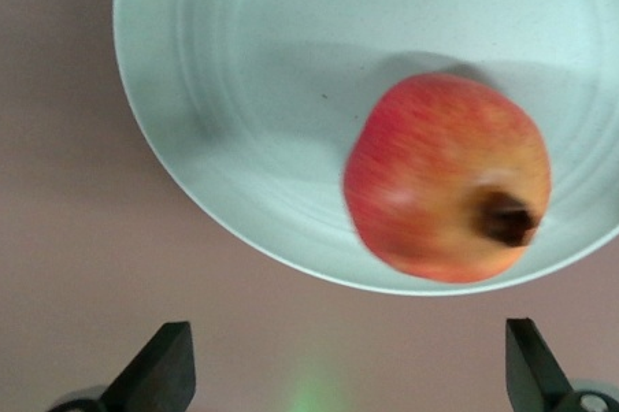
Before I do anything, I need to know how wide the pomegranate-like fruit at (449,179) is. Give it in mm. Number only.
72
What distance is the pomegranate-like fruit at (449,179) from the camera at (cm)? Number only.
17.5
